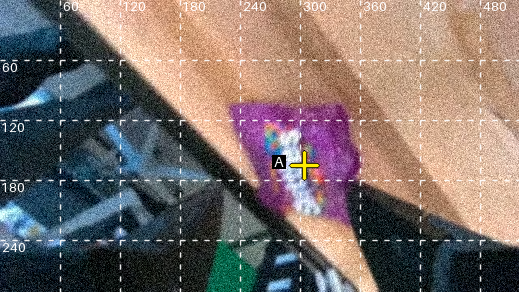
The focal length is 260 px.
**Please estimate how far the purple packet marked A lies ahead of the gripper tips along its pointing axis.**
1.1 inches

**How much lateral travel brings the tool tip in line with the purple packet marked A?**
Right: 0.4 inches

